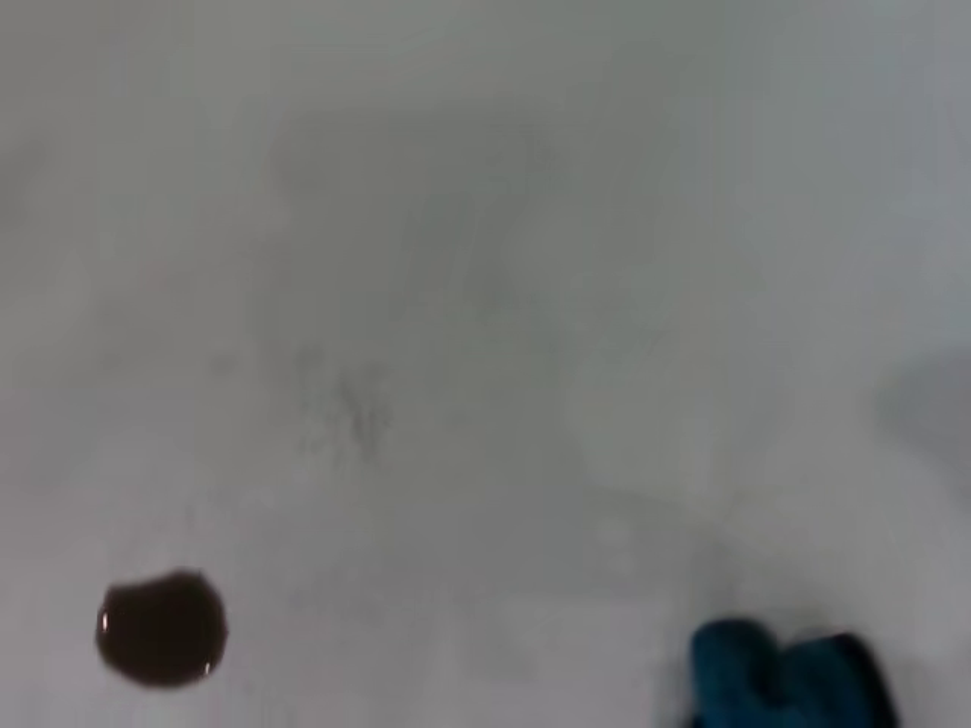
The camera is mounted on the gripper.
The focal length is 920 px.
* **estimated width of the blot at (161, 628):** 0.045 metres
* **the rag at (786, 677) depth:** 0.267 metres
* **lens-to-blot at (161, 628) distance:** 0.312 metres
